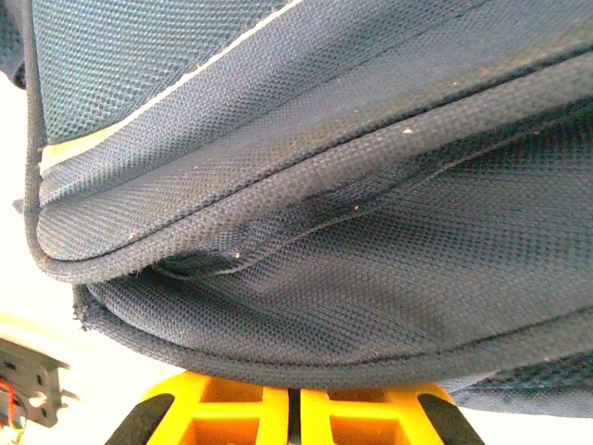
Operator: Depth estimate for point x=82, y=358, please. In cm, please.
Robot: Close to 29.6 cm.
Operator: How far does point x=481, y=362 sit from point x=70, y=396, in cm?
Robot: I get 36.2 cm.
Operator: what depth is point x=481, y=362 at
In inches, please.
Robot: 2.9 in.
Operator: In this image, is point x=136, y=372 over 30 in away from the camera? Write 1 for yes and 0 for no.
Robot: 0
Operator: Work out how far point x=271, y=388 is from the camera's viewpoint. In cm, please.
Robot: Close to 6.5 cm.
